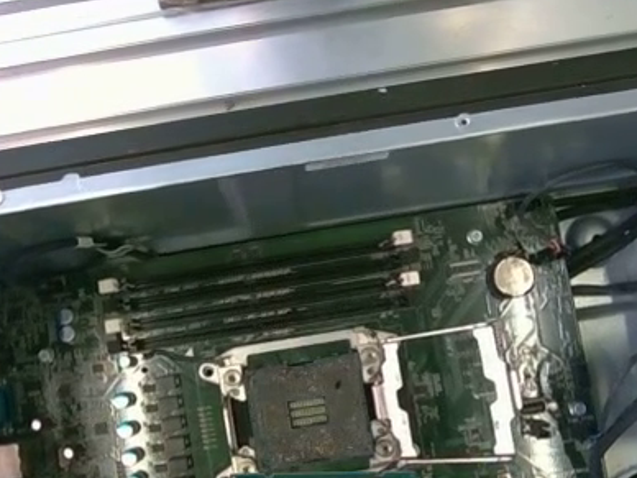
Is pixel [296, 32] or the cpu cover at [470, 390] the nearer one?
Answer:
the cpu cover at [470, 390]
